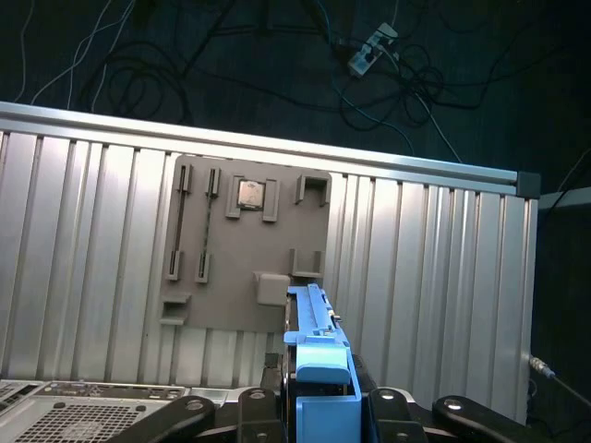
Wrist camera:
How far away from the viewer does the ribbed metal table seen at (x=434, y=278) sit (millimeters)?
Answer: 513
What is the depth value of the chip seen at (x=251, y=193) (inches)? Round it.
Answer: 19
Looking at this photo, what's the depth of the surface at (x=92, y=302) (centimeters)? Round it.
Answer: 46
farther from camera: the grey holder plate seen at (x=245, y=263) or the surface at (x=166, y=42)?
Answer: surface at (x=166, y=42)
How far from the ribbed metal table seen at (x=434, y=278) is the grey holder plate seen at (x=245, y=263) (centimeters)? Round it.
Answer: 27
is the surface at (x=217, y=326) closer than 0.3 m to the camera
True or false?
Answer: false
